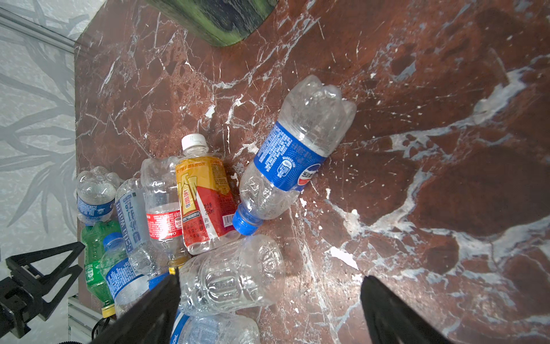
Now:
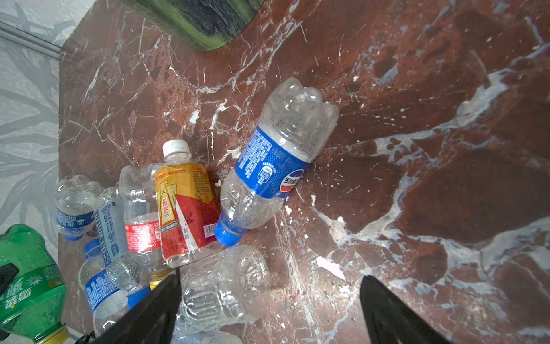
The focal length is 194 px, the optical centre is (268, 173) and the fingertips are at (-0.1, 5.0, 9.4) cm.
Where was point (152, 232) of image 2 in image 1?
[172, 221]
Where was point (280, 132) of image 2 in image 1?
[300, 128]
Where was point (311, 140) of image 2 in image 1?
[329, 136]
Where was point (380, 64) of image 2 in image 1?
[398, 61]
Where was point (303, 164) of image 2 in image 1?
[320, 158]
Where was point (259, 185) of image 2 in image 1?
[279, 179]
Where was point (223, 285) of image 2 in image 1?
[244, 271]
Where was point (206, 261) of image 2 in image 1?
[224, 249]
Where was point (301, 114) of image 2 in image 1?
[321, 111]
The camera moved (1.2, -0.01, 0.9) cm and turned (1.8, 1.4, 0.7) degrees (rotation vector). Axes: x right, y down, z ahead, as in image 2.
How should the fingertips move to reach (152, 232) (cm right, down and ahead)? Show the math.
Same point in image 1: (172, 221)
Lens distortion: small
Without the rotation = (172, 221) rotated by (-1.8, -1.4, -0.7) degrees = (166, 229)
Disparity in x = 166 − 152 = 14 px
Pixels from centre = 166 − 268 = -102 px
Depth = (focal length × move right − pixels from centre × move ahead) / disparity = (194 × 1.2 − (-102) × 0.9) / 14 = (232.8 − (-91.8)) / 14 = 324.6 / 14 = 23.2 cm
Right of the camera ≈ -13.8 cm
Down from the camera ≈ 6.6 cm
Offset = (right, down, depth) − fingertips = (-13.8, 6.6, 23.2) − (-0.1, 5.0, 9.4) = (-13.7, 1.6, 13.8) cm
Would the fingertips close on that exact spot? no
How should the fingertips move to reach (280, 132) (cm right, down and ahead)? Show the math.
Same point in image 1: (300, 128)
Lens distortion: small
Without the rotation = (300, 128) rotated by (-1.8, -1.4, -0.7) degrees = (294, 134)
Disparity in x = 294 − 280 = 14 px
Pixels from centre = 294 − 268 = 26 px
Depth = (focal length × move right − pixels from centre × move ahead) / disparity = (194 × 1.2 − 26 × 0.9) / 14 = (232.8 − 23.4) / 14 = 209.4 / 14 = 15.0 cm
Right of the camera ≈ 1.0 cm
Down from the camera ≈ -3.0 cm
Offset = (right, down, depth) − fingertips = (1.0, -3.0, 15.0) − (-0.1, 5.0, 9.4) = (1.1, -8.0, 5.6) cm
Would the fingertips close on that exact spot? no
